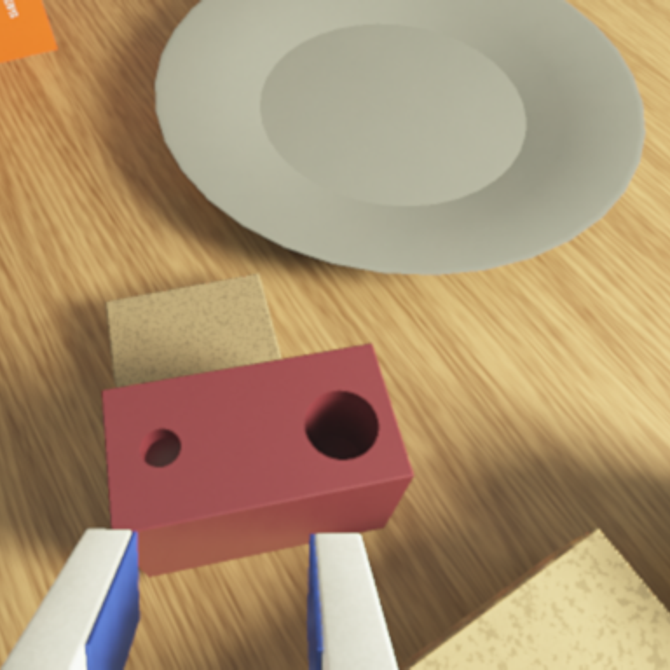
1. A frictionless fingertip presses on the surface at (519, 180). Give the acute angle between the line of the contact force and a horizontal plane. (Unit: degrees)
Around 71 degrees
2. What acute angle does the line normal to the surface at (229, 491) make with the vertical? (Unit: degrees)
Around 0 degrees
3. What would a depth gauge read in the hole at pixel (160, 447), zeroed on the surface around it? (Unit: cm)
Around 0.7 centimetres
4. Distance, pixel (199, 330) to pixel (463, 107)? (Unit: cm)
Around 18.6 centimetres
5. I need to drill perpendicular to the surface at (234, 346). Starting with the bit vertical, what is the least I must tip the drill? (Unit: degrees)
Around 0 degrees
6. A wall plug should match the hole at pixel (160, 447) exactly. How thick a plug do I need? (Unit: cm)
Around 1.1 centimetres
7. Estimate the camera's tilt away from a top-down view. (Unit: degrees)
Around 31 degrees
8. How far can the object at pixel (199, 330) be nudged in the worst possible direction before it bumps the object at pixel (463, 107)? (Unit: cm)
Around 1.4 centimetres
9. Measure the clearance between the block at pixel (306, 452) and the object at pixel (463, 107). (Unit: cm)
Around 5.5 centimetres
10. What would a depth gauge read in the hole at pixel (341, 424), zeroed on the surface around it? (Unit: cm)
Around 3.5 centimetres
